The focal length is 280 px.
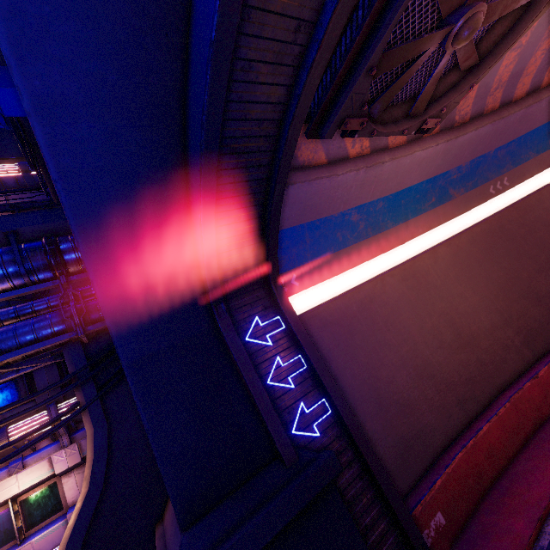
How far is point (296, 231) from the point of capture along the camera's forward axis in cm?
971

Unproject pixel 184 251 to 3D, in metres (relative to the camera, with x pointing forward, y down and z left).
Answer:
(7.49, -0.64, 2.47)

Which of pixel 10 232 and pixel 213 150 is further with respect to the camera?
pixel 10 232

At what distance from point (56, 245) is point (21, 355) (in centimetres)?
401

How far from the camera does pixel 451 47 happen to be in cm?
642

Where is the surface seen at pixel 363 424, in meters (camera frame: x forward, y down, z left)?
(8.98, 4.87, -2.90)

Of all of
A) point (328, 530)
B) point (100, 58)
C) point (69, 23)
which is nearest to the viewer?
point (69, 23)

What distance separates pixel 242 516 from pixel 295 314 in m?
5.19

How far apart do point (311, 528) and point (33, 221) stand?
13229 mm

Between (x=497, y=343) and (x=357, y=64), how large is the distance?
12360 millimetres

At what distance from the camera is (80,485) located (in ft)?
37.2

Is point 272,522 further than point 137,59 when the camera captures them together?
Yes

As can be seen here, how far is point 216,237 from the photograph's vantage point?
757 cm

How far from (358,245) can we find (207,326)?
7.07 m

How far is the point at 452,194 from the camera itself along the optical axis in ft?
44.7

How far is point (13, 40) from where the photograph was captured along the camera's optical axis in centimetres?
366

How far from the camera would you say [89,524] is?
850cm

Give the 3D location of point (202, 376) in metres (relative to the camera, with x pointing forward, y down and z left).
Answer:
(7.43, 2.75, 1.96)

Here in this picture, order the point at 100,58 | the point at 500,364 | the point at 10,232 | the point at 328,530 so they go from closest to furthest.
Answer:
the point at 100,58
the point at 328,530
the point at 10,232
the point at 500,364

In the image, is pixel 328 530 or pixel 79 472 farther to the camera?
pixel 79 472

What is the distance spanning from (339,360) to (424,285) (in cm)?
569

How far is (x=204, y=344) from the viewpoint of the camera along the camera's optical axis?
7.84m

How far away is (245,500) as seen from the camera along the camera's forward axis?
634 cm
